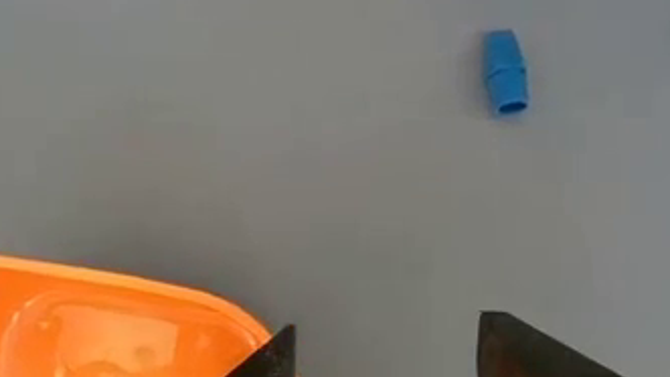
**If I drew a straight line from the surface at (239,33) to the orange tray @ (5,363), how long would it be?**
Estimated: 11.8 cm.

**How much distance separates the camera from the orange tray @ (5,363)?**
It's 18.3 cm away.

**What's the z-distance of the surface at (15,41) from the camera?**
The camera is 19.4 cm from the surface at (15,41).

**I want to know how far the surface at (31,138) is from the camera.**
Somewhere near 19.3 cm.

